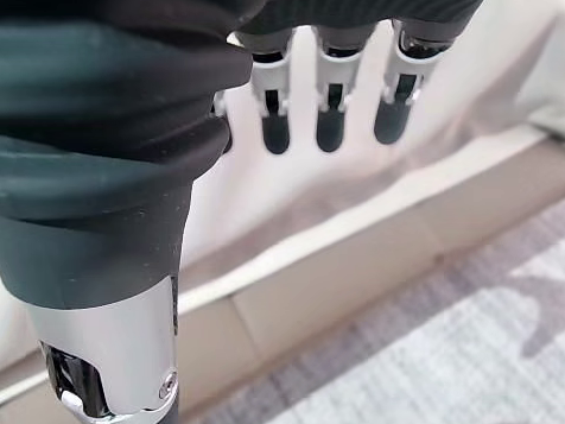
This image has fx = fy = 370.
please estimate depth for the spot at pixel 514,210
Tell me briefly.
Depth: 17.2 in.
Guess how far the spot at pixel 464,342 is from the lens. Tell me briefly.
Its depth is about 22.3 in.
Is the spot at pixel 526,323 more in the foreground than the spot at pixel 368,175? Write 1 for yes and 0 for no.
0
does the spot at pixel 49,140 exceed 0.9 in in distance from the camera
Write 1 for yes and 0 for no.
1
